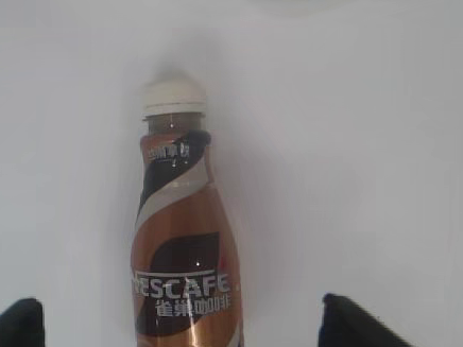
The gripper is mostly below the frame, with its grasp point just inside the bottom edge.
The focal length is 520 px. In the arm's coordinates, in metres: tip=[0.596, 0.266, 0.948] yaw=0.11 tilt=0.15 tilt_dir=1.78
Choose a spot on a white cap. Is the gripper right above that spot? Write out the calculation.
White cap: pixel (175, 98)
Where the gripper would land: (182, 199)
Error right in the picture ≈ -0.005 m
Error up in the picture ≈ 0.049 m
Picture right, in the arm's axes = (cos(yaw), sin(yaw)) = (cos(0.11), sin(0.11)) = (0.994, 0.110)
Picture up, in the arm's axes = (-sin(yaw), cos(yaw)) = (-0.110, 0.994)
Move = error right * picture right + error up * picture up = -0.005 * (0.994, 0.110) + 0.049 * (-0.110, 0.994) = (-0.010, 0.048) m
Goal = tip + move = (0.596, 0.266) + (-0.010, 0.048) = (0.586, 0.314) m
Length of the move = sqrt((-0.010)^2 + 0.048^2) = 0.049 m
Lined up (within 0.02 m)? 0.049 >= 0.02, so no
